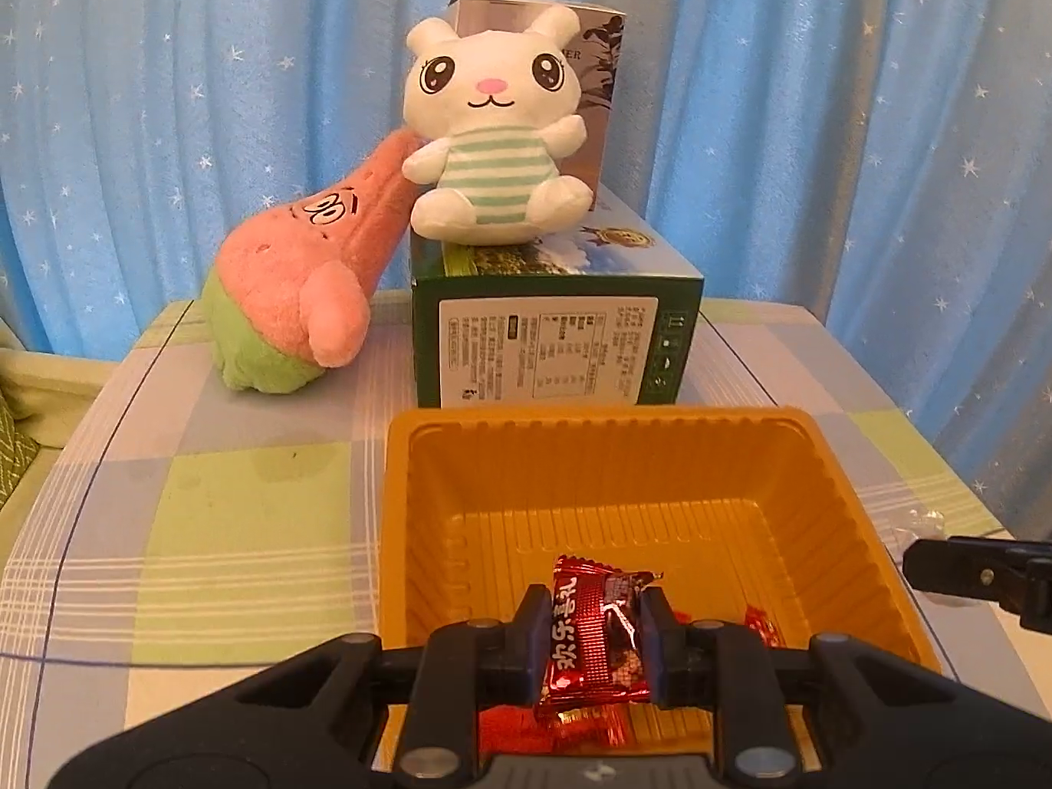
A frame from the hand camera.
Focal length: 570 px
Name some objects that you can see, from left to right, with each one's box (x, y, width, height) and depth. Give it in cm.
1. pink starfish plush toy: [199, 128, 223, 265]; 36.1 cm
2. orange plastic tray: [380, 406, 559, 342]; 39.5 cm
3. white plush toy: [403, 5, 190, 240]; 31.2 cm
4. green cardboard box: [409, 187, 294, 220]; 38.5 cm

